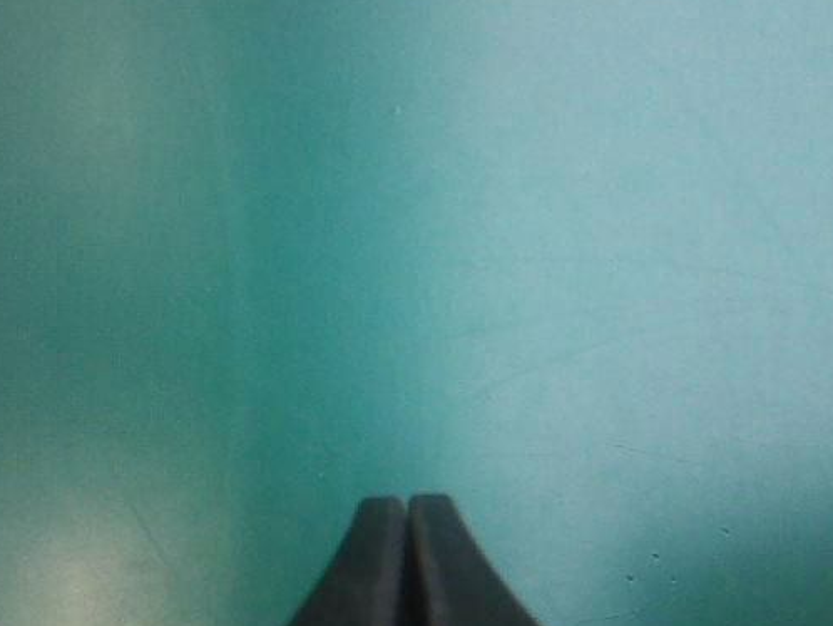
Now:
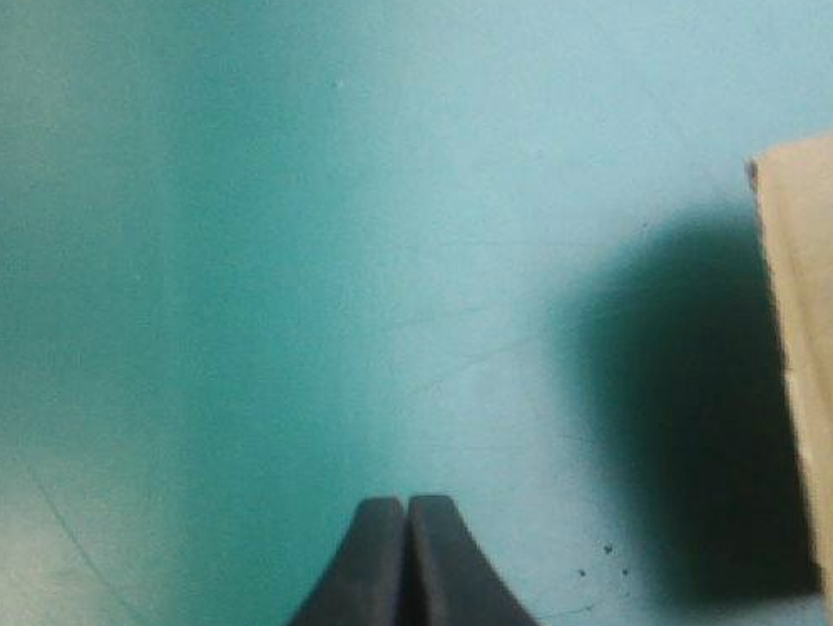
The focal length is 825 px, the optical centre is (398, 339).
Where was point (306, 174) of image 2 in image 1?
[365, 193]
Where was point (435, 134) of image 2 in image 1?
[488, 154]
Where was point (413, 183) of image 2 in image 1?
[467, 200]
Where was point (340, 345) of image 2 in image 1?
[395, 355]
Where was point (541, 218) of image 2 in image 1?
[590, 234]
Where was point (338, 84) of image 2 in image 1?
[396, 107]
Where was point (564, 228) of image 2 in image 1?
[613, 244]
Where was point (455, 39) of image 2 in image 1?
[509, 63]
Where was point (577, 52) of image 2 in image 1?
[628, 74]
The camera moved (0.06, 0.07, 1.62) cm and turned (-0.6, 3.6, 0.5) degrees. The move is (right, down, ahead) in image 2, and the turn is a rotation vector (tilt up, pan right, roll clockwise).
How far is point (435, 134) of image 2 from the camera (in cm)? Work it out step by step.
Same point in image 1: (488, 154)
Lens distortion: small
With the camera's turn undone = (488, 154) rotated by (0.6, -3.6, -0.5) degrees = (434, 145)
Parallax in y = 145 - 134 = 11 px
Pixels from centre = 145 - 339 = -194 px
Depth = (focal length · move down - pixels from centre · move ahead) / parallax = (825 · 0.07 - (-194) · 1.62) / 11 = (57.75 - (-314.28)) / 11 = 372.03 / 11 = 33.8 cm
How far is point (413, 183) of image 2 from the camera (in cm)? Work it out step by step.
Same point in image 1: (467, 200)
Lens distortion: small
With the camera's turn undone = (467, 200) rotated by (0.6, -3.6, -0.5) degrees = (414, 191)
Parallax in y = 191 - 183 = 8 px, too small to triangulate
Depth by eye ≈ 33.9 cm
